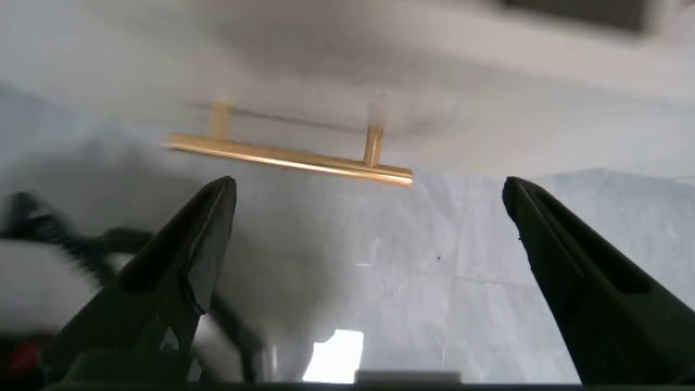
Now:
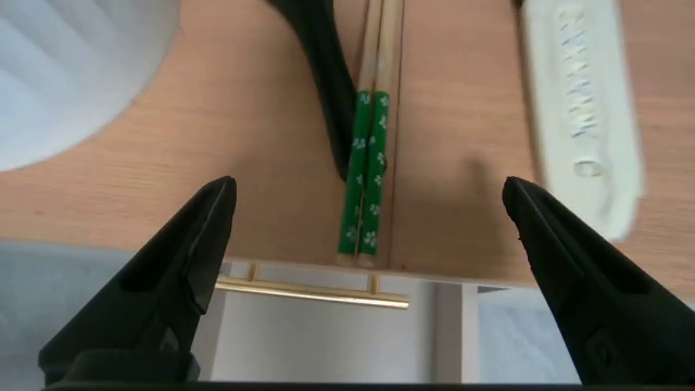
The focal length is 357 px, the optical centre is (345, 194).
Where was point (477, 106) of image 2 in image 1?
out of view
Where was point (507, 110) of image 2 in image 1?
out of view
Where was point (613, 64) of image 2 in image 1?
out of view
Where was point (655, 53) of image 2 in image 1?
out of view
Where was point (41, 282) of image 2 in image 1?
out of view
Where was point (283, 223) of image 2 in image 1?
out of view
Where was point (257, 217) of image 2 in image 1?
out of view
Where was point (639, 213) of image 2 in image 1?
out of view
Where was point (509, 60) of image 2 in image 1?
out of view
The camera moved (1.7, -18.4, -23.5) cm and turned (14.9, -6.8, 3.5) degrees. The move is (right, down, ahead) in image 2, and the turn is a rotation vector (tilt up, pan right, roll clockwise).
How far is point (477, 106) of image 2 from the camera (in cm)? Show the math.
Match in image 1: out of view, so can't triangulate
Depth by eye ~ 16.5 cm
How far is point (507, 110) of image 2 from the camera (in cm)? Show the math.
Match in image 1: out of view, so can't triangulate
Depth by eye ~ 16.6 cm
